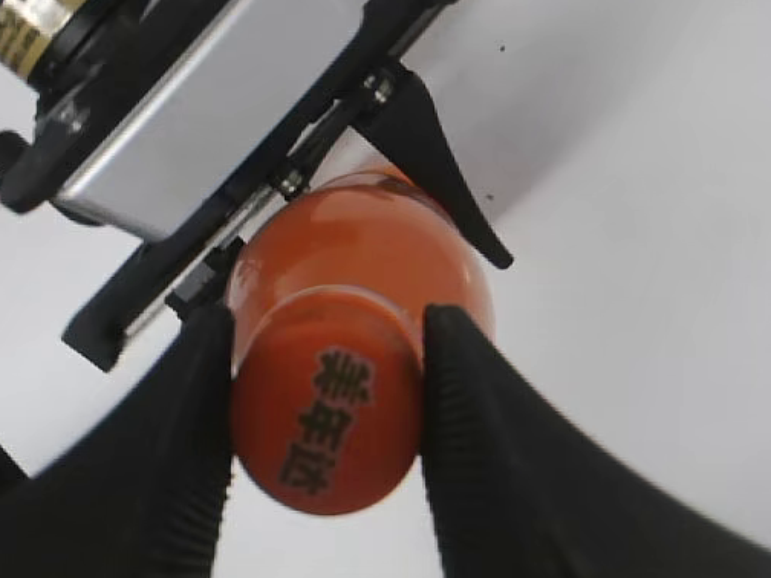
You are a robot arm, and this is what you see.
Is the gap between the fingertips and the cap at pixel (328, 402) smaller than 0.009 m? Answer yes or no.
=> no
